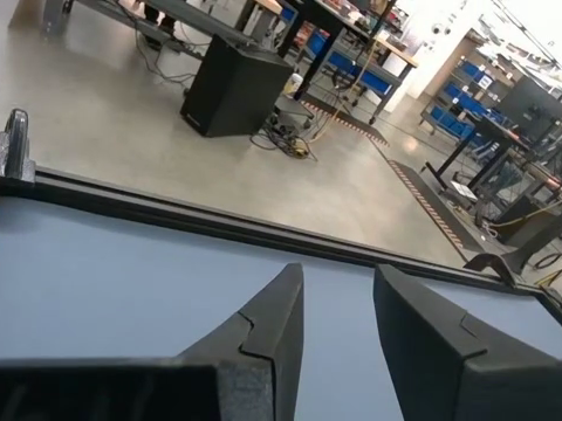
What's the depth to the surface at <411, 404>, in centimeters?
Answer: 7.7 centimeters
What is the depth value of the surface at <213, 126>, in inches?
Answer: 94.1 inches
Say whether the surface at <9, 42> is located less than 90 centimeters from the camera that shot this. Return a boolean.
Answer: false
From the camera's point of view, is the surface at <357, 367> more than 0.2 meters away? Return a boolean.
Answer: true
